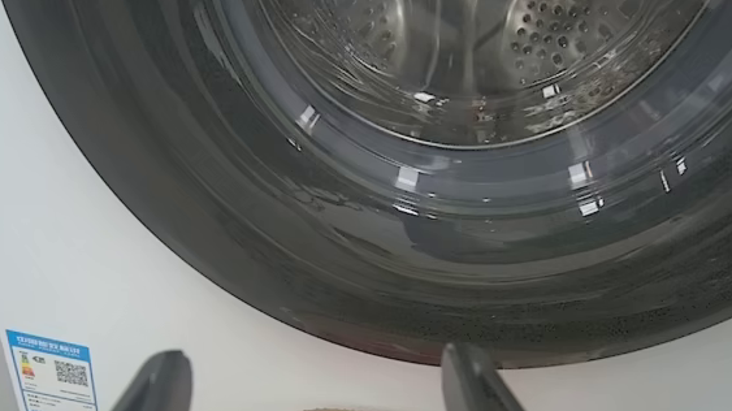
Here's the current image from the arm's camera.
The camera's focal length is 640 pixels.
In this image, the depth of the point at column 574, row 341 is roughly 16.6 inches.
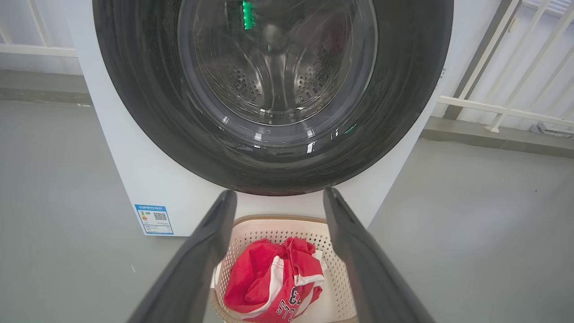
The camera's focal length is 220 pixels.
In this image, the depth of the point at column 263, row 261 is roughly 18.9 inches.
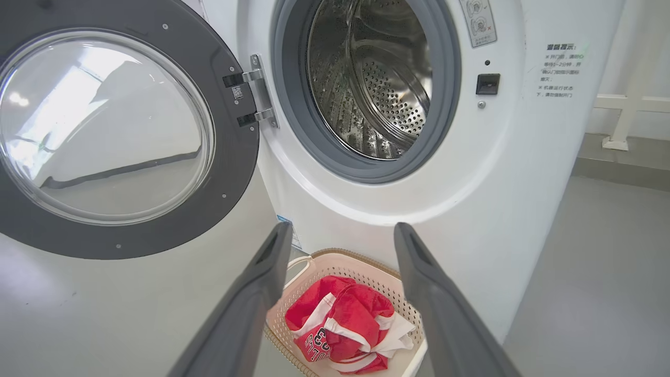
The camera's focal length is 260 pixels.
In this image, the depth of the point at column 549, row 288 is roughly 23.0 inches.
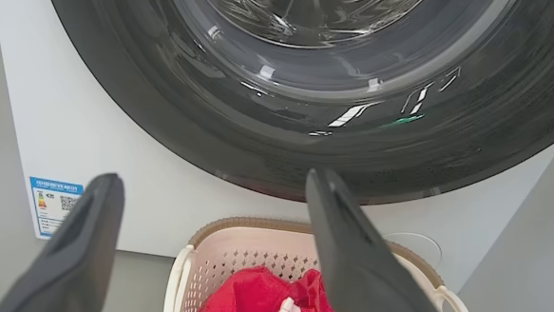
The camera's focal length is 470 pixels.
In this image, the depth of the point at column 447, row 282 is roughly 25.8 inches.
